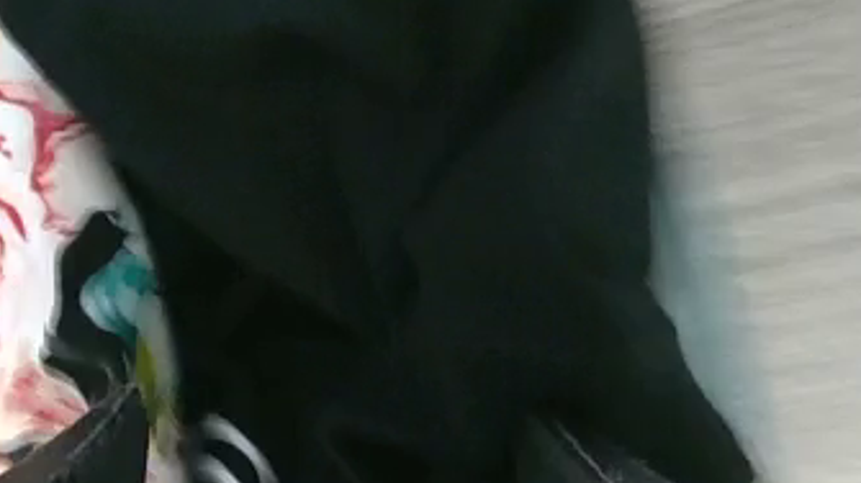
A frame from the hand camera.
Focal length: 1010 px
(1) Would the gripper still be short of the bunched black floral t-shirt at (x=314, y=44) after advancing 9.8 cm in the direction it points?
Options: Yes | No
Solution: No
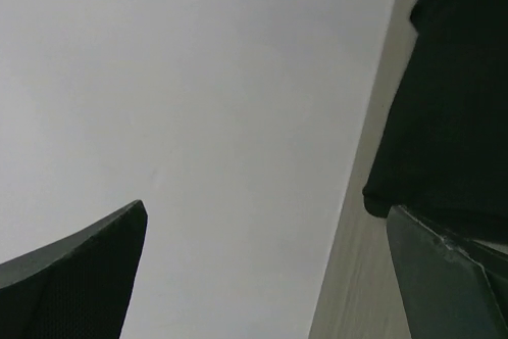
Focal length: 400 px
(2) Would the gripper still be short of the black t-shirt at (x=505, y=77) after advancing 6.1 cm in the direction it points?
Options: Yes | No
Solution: Yes
